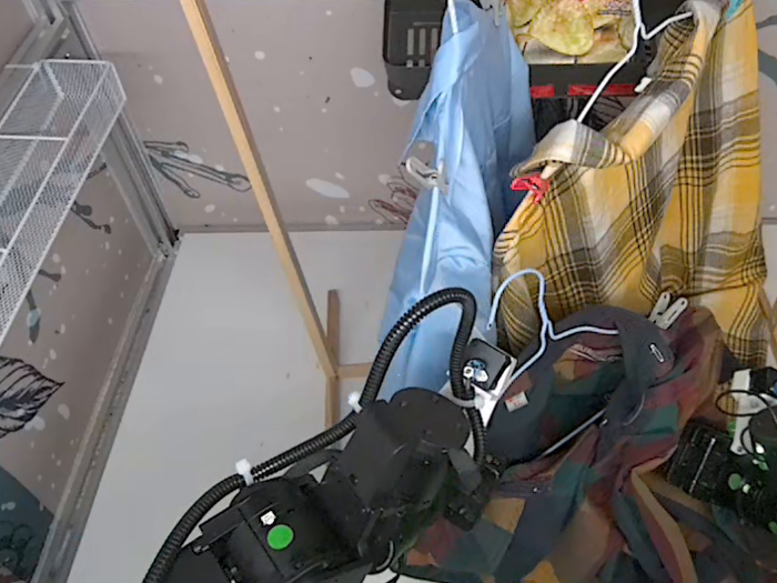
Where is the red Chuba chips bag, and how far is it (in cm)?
(565, 2), 87.6 cm
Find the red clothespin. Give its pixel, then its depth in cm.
(538, 186), 69.5 cm
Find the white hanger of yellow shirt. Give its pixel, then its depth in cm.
(677, 19), 73.1 cm
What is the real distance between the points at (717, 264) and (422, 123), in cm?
52.4
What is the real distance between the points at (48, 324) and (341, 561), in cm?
69.6
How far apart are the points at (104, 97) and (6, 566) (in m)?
0.54
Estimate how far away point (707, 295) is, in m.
1.05
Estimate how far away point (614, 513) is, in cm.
79.6
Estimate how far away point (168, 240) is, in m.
1.26
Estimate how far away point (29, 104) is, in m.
0.89
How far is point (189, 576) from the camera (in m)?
0.47
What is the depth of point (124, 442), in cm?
101.0
